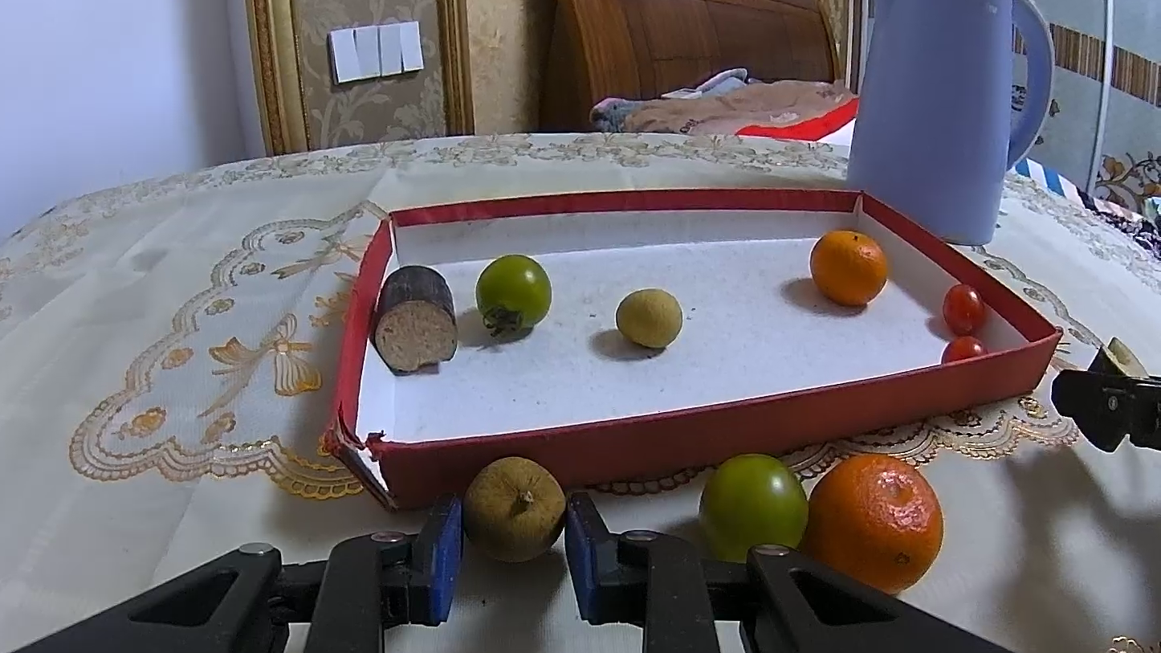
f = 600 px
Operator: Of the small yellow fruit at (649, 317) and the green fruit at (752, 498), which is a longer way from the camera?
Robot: the small yellow fruit
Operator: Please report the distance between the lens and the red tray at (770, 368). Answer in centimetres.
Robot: 24.4 cm
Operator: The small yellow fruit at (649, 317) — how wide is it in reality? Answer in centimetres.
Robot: 2.8 cm
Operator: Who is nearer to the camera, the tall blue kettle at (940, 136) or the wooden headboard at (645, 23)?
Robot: the tall blue kettle
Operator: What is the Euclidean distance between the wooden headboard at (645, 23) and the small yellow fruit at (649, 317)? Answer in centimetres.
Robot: 129.6 cm
